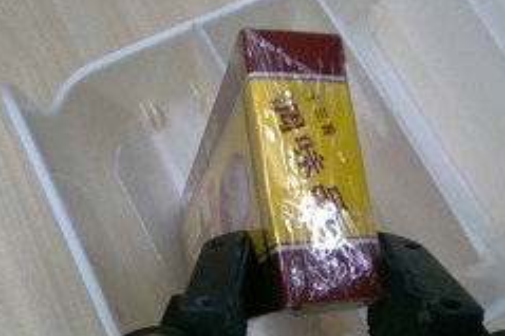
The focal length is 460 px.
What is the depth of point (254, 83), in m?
0.089
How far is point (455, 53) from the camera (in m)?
0.213
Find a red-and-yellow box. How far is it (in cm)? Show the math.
Location: (277, 180)
Endpoints: (261, 31), (286, 306)
Size in the image = sqrt((286 - 261)^2 + (306 - 31)^2) = 276 px
Real size ≈ 5.4 cm
Depth = focal length * real size / size in the image = 460 * 5.4 / 276 = 9.0 cm
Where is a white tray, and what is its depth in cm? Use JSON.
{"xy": [501, 113], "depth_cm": 20.9}
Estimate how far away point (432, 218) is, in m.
0.219
